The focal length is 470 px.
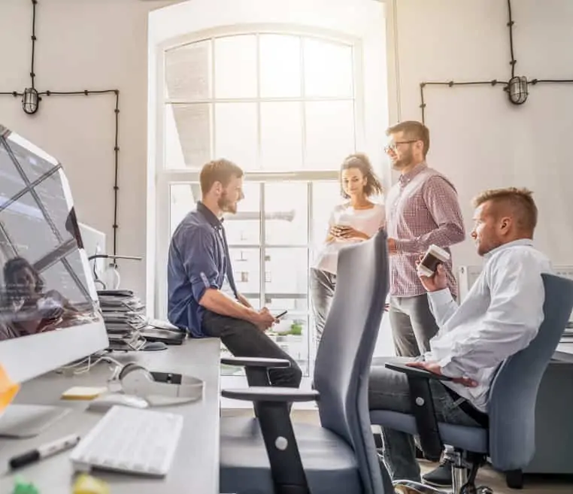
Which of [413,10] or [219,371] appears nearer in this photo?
[219,371]

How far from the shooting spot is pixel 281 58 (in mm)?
3027

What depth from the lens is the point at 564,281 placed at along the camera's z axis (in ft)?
4.26

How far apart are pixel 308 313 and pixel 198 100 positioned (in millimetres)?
1522

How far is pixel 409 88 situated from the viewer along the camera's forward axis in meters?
2.65

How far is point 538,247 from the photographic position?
256 cm

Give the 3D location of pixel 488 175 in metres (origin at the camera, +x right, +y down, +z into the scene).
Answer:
(1.13, -0.40, 2.61)

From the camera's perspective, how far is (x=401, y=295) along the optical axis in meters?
2.18

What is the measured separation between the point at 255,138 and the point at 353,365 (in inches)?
86.4

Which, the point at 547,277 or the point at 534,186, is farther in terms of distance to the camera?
the point at 534,186

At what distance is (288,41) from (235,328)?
82.3 inches

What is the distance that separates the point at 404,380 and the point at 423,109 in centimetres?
171

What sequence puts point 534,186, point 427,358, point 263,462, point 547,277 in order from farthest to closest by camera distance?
point 534,186
point 427,358
point 547,277
point 263,462

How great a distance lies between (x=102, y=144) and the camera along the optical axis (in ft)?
8.70

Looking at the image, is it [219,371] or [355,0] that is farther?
[355,0]

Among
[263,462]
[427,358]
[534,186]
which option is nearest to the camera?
[263,462]

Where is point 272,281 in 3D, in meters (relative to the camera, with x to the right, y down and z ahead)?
(-0.09, 0.21, 2.88)

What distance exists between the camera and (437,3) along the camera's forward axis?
2.69 m

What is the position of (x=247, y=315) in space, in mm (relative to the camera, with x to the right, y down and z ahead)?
(-151, 261, 1785)

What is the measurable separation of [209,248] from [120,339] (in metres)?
0.54

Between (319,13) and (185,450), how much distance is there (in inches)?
114

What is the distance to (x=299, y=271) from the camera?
287cm

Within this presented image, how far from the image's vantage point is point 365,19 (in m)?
2.86
